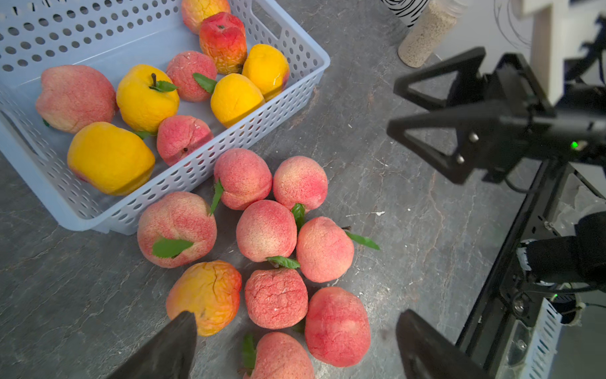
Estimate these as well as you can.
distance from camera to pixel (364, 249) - 325 mm.
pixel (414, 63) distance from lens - 495 mm.
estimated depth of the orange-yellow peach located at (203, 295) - 198 mm.
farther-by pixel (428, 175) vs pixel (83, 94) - 176 mm.
